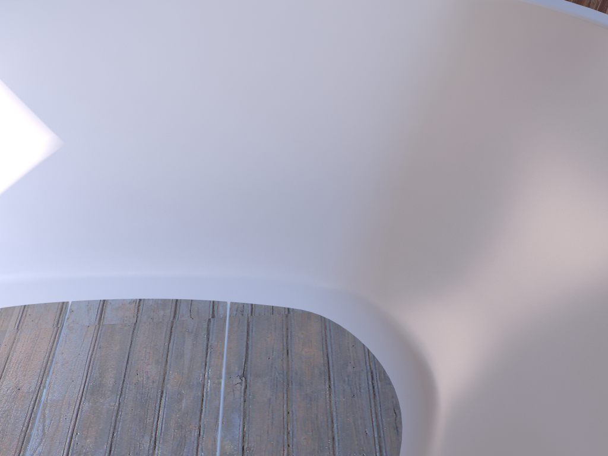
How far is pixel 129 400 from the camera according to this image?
44.0 inches

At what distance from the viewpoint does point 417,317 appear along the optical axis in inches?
43.7

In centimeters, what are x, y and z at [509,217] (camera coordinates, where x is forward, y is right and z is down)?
(92, 36, -2)

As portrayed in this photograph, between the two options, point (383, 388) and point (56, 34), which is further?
point (383, 388)

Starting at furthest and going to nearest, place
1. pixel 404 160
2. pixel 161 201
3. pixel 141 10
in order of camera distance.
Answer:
1. pixel 161 201
2. pixel 404 160
3. pixel 141 10

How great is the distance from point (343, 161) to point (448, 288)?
1.08 ft

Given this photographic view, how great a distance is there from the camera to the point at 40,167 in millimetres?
1141

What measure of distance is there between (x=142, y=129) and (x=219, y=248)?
33cm

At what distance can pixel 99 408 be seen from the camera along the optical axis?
43.8 inches

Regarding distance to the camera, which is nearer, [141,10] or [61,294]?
[141,10]

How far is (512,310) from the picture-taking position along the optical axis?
94 cm

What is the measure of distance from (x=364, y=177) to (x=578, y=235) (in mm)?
408

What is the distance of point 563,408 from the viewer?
794 mm

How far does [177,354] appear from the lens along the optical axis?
118 centimetres

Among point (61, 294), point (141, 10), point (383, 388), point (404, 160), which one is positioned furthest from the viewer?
point (61, 294)

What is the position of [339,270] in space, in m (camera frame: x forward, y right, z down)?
(1.20, 0.08, 0.10)

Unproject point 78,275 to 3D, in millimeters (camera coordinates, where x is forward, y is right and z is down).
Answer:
(1290, -554, 116)

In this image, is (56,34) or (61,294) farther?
(61,294)

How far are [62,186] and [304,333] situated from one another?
24.9 inches

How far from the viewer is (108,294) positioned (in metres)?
1.28

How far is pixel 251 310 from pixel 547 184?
694mm

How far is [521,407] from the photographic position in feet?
2.87

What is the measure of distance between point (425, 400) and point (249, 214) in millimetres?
540
